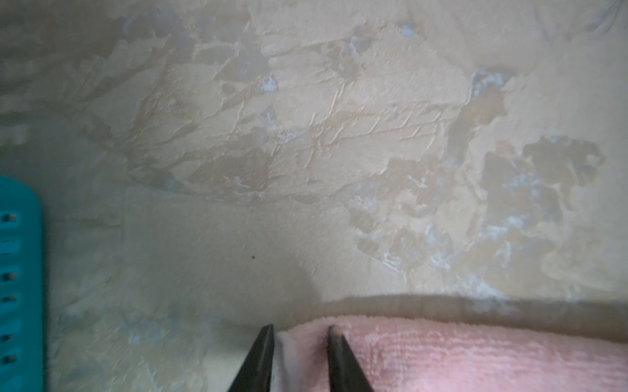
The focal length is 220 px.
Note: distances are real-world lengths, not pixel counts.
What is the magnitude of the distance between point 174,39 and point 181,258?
0.352ft

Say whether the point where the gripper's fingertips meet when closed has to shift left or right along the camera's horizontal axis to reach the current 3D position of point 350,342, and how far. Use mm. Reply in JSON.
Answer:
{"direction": "right", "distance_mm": 22}

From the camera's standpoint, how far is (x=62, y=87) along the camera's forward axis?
4.56 inches

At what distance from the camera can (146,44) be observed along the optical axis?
0.116m

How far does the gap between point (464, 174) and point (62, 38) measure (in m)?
0.220

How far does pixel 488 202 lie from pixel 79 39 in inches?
8.91

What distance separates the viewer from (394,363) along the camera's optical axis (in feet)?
0.307

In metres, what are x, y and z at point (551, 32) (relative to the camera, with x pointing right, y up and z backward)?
(0.129, 0.075, -0.113)

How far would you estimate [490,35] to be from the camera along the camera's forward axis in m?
0.113

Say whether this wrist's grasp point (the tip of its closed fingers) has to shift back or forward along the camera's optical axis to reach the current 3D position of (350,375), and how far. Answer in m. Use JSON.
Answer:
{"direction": "back", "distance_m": 0.031}

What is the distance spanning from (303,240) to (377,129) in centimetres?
6.4

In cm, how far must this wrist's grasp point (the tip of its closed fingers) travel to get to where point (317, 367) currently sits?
2.3

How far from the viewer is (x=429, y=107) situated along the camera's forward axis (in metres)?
0.111

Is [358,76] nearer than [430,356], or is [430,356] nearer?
[430,356]

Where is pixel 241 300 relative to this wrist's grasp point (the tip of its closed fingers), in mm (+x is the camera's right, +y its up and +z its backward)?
(-28, 0, -13)

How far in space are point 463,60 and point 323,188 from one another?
9.5cm

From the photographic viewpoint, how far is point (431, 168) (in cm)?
10.9

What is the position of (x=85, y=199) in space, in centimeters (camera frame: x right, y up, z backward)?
(-10.9, -0.5, -11.1)

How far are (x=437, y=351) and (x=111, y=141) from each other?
0.179 metres

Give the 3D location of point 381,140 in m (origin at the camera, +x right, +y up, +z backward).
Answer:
(0.040, 0.023, -0.111)

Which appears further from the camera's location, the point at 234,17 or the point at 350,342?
the point at 234,17

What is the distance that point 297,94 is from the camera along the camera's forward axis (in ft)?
0.371

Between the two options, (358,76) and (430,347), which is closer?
(430,347)

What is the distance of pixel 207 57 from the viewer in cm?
11.5

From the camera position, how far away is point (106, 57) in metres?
0.116
